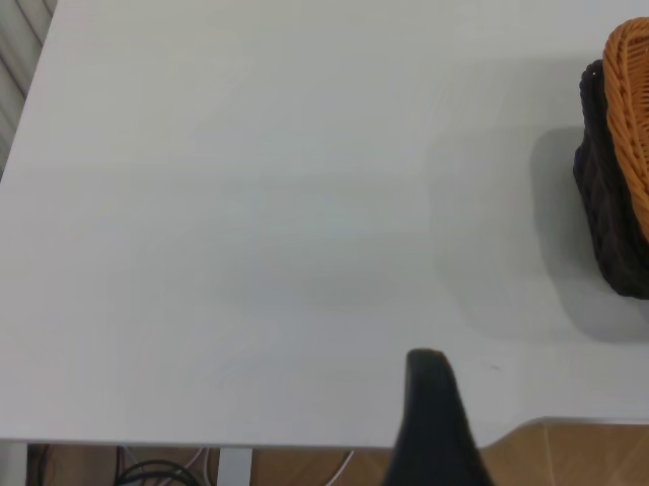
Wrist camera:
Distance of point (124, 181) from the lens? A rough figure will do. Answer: 55 centimeters or so.
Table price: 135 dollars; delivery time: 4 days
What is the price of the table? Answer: 135 dollars
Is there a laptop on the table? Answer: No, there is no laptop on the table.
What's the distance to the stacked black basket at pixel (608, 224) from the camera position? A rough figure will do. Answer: I'd estimate 46 centimeters.
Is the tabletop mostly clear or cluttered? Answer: Mostly clear
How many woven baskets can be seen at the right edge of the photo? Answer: Two woven baskets can be seen there.
